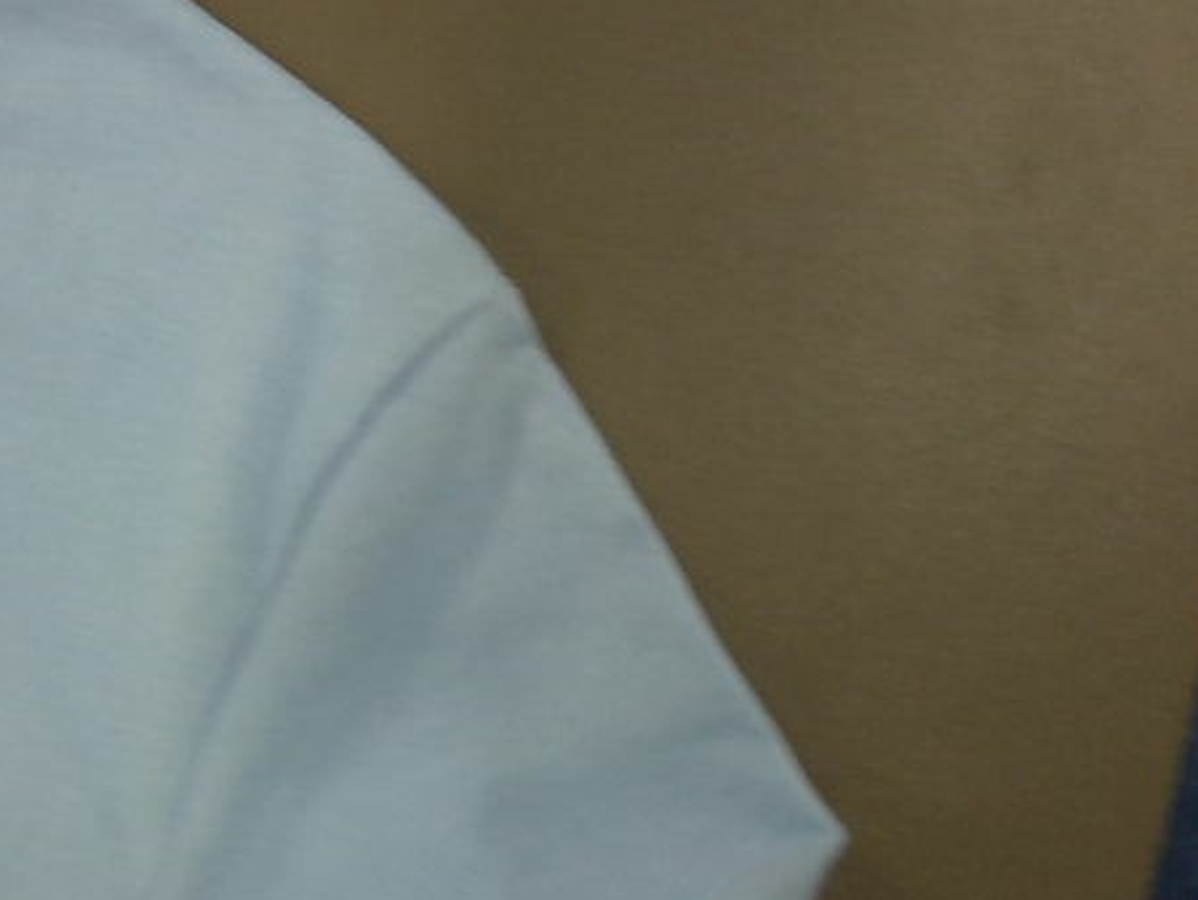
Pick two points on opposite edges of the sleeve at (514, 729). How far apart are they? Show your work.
True span ≈ 10.4 cm
Edge pixels: (226, 691), (797, 768)
Apparent span = √((797 - 226)² + (768 - 691)²) = 576 px
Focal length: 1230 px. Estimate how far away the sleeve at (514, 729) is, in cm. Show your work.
Distance = focal length · true span / apparent span = 1230 · 10.4 / 576 = 22.2 cm
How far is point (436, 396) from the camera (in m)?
0.246
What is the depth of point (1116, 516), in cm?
22.5
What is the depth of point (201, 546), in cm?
24.8
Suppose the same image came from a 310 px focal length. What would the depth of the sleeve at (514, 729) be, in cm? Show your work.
Distance = focal length · true span / apparent span = 310 · 10.4 / 576 = 5.6 cm
